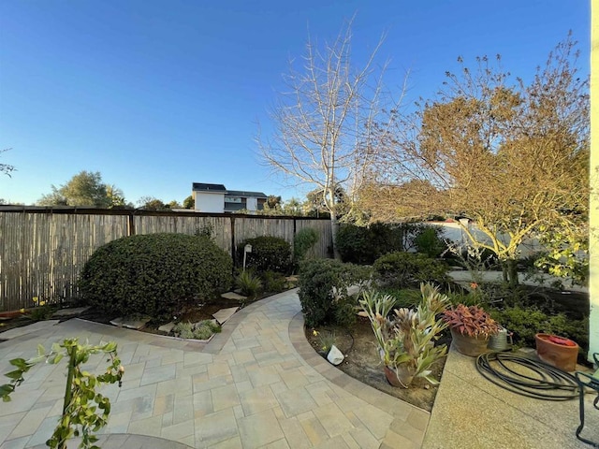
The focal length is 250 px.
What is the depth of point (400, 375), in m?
2.449
